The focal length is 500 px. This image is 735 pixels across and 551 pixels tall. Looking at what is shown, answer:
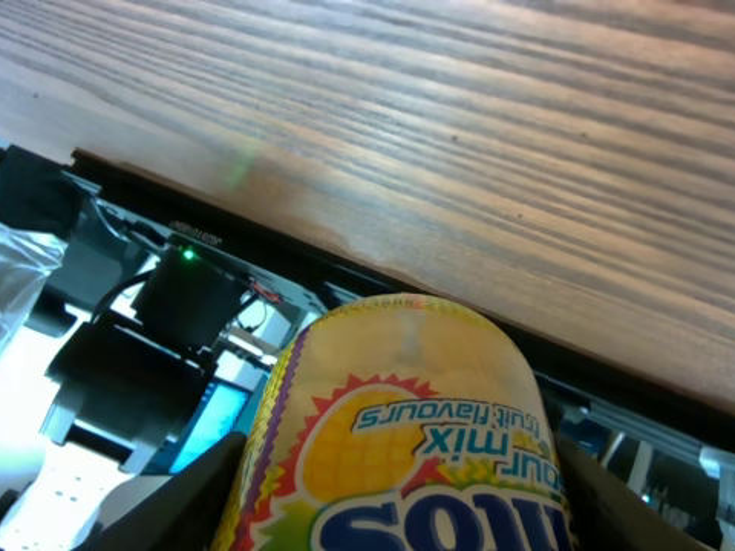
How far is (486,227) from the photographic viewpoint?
7.25 inches

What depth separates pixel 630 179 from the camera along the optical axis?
123 mm

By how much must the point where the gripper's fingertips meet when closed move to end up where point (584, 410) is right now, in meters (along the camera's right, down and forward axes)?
(0.118, 0.042, 0.179)

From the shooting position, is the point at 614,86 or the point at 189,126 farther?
the point at 189,126

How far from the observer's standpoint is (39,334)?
103.61 inches

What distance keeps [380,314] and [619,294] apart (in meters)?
0.128

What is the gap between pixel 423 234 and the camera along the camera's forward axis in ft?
0.721

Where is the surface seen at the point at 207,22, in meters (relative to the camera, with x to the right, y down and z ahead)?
(-0.049, -0.078, 0.155)

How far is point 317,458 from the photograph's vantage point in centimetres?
6.9

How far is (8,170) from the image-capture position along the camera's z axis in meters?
1.328

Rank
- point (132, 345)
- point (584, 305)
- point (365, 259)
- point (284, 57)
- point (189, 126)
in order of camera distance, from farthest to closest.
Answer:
point (132, 345), point (365, 259), point (189, 126), point (584, 305), point (284, 57)

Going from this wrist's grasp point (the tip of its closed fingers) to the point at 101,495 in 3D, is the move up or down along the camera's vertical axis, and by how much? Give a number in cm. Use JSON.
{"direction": "down", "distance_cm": 11.9}

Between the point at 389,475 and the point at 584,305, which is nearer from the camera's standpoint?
the point at 389,475

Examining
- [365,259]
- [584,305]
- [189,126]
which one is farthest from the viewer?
[365,259]

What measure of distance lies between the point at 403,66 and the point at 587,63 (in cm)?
4.7

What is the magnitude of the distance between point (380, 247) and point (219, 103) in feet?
0.338

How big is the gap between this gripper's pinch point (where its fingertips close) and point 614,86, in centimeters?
8.8

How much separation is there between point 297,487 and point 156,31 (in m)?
0.168

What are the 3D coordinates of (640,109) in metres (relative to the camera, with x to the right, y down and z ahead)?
(0.059, -0.036, 0.103)

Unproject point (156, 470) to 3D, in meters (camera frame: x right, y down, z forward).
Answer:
(-0.135, 0.126, 0.327)

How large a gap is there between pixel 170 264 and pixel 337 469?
30.4 centimetres

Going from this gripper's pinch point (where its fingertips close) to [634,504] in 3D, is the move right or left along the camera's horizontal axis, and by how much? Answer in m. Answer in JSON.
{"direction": "right", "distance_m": 0.030}

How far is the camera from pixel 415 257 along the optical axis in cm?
24.9

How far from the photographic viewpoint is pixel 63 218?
142.9cm

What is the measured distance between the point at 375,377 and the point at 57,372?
29.1cm

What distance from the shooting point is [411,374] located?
0.078 meters

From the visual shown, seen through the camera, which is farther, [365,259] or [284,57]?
[365,259]
